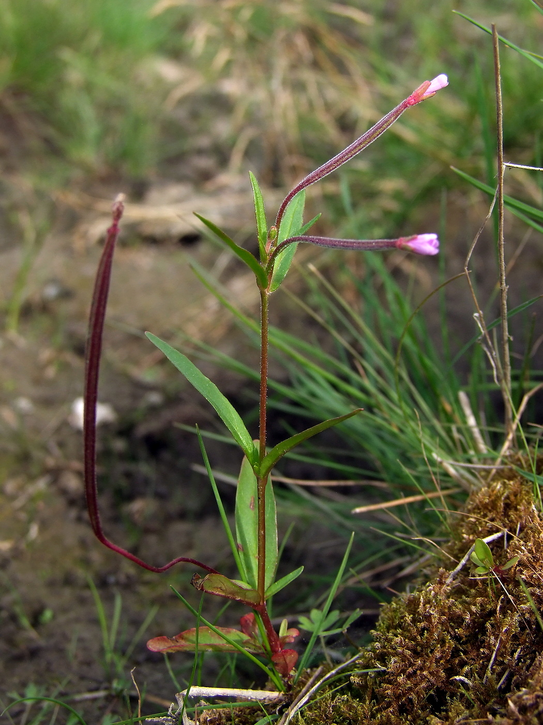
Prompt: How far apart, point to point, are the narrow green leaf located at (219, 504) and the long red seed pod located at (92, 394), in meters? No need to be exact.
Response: approx. 0.03 meters

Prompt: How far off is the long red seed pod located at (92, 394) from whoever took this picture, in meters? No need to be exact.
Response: approx. 0.13 meters

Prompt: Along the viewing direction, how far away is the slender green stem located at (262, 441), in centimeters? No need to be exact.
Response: approx. 14 centimeters

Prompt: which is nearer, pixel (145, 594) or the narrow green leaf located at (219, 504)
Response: the narrow green leaf located at (219, 504)

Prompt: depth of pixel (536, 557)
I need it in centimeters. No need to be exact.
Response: approx. 14 centimeters

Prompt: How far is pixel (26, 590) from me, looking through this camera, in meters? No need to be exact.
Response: approx. 0.19 meters

